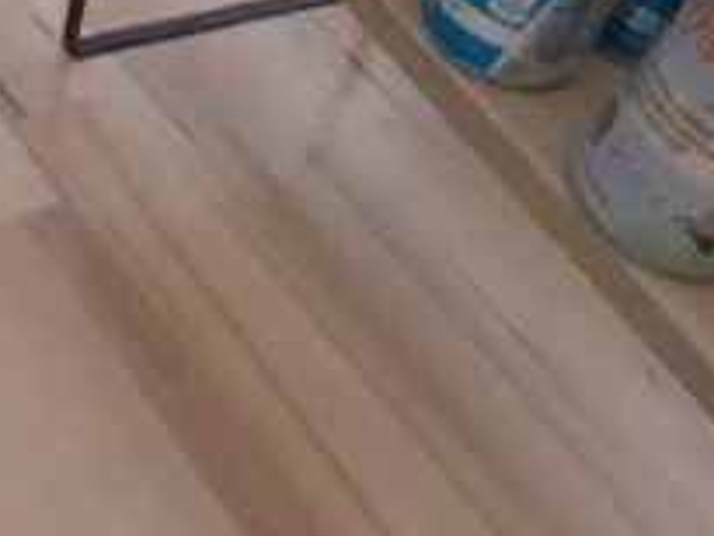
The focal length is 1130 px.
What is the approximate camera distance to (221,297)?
1.522 feet

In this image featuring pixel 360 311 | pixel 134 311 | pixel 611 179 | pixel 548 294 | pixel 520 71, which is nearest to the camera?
pixel 611 179

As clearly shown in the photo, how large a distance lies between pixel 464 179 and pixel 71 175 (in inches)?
7.45

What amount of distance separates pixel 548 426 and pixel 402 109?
0.599ft

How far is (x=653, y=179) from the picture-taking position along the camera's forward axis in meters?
0.312

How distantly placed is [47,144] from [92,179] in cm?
2.6

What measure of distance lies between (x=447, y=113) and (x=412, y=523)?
0.155 m

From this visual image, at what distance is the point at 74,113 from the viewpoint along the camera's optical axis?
0.503 m

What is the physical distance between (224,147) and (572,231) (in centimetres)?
22.5

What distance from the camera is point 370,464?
0.437 m

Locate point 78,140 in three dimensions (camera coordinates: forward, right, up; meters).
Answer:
(0.493, -0.122, 0.056)

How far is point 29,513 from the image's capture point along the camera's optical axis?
0.370m

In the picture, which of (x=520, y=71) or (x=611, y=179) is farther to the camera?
(x=520, y=71)

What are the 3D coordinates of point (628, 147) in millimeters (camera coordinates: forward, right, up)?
(316, 67, 29)

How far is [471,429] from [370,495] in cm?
5.9

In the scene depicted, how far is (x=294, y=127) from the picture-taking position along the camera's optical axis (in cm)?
54.6

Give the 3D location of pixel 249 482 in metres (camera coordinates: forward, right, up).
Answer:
(0.411, -0.039, -0.078)

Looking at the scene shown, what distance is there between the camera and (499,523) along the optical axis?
0.440 m

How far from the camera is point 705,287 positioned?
329 mm

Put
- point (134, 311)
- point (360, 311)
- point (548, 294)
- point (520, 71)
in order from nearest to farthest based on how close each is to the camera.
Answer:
point (520, 71) → point (134, 311) → point (360, 311) → point (548, 294)

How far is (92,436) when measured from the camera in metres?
0.398

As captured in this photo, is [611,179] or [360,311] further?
[360,311]
